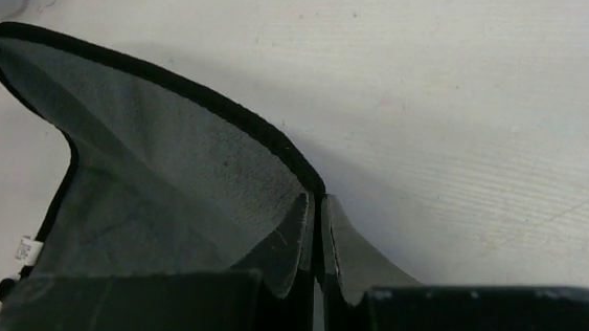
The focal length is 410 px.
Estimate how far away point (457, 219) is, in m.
0.239
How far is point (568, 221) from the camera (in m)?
0.218
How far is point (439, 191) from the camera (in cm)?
24.7
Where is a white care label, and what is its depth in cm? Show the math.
Location: (28, 248)
Edge pixels: (23, 264), (32, 240)
Size in pixels = sqrt((32 - 23)^2 + (264 - 240)^2) = 26 px
Actual size: about 2.4 cm
Depth = focal length * actual size / size in pixels = 410 * 2.4 / 26 = 37.8 cm
